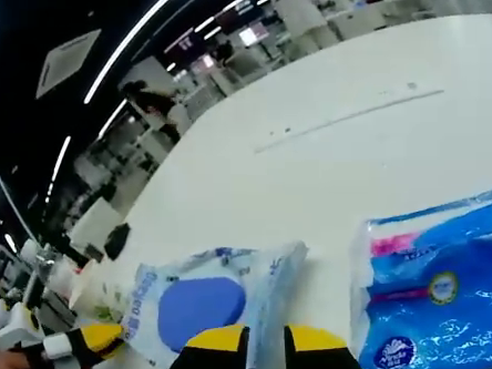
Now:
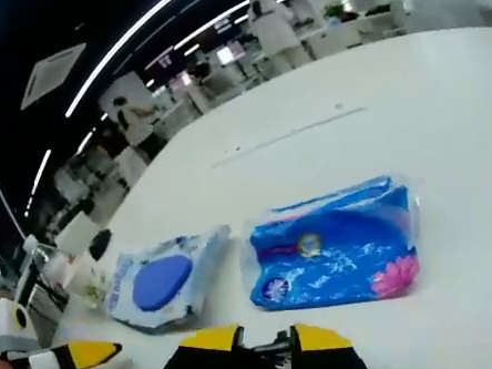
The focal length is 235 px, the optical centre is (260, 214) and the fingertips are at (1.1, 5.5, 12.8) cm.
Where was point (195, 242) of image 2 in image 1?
[248, 260]
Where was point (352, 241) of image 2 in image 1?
out of view
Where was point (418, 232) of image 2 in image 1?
out of view
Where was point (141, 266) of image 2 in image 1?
[168, 283]
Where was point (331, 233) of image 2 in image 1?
[473, 272]
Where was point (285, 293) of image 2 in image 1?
[407, 359]
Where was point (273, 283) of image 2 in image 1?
[390, 344]
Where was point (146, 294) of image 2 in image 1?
[178, 329]
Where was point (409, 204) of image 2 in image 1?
out of view
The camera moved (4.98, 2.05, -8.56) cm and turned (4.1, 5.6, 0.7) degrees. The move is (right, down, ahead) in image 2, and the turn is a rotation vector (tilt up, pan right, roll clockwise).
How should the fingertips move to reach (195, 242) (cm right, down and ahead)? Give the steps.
In image 1: (248, 260)
Lens distortion: small
Without the rotation = (248, 260) rotated by (-4.1, -5.6, -0.7) degrees = (225, 279)
Parallax in y = 279 - 242 = 37 px
Pixels from centre = 279 - 214 = 65 px
Depth = (focal length × move down - pixels from centre × move ahead) / parallax = (235 × 2.05 - 65 × (-8.56)) / 37 = (481.75 - (-556.4)) / 37 = 1038.15 / 37 = 28.1 cm
Right of the camera ≈ -8.0 cm
Down from the camera ≈ 3.4 cm
From the fingertips = (right, down, depth) - fingertips = (-8.0, 3.4, 28.1) - (1.1, 5.5, 12.8) = (-9.1, -2.1, 15.3) cm
Between the fingers? no
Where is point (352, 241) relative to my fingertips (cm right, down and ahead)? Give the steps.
In image 1: out of view, so can't triangulate
Depth ≈ 16.8 cm
Right of the camera ≈ 7.0 cm
Down from the camera ≈ 2.0 cm
From the fingertips = (right, down, depth) - fingertips = (7.0, 2.0, 16.8) - (1.1, 5.5, 12.8) = (5.9, -3.5, 4.0) cm
Between the fingers? no
